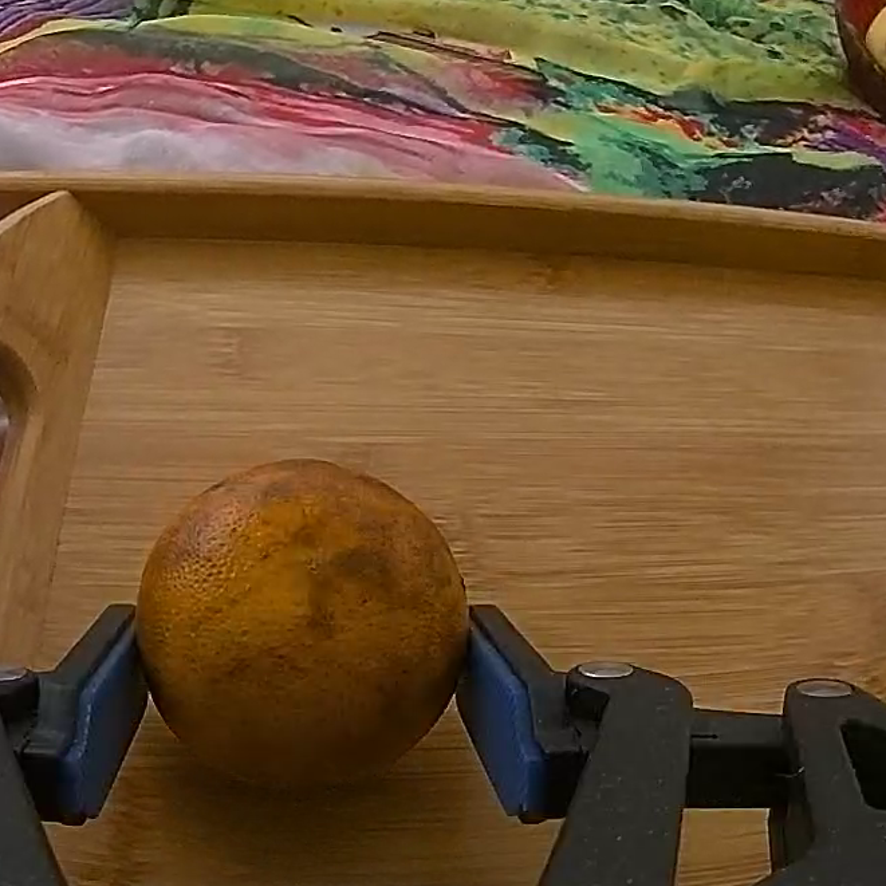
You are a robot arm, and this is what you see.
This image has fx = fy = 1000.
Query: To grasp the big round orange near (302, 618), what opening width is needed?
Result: 4.6 cm.
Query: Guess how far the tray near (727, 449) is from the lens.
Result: 23.5 cm.
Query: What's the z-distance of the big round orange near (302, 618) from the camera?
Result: 12.9 cm.
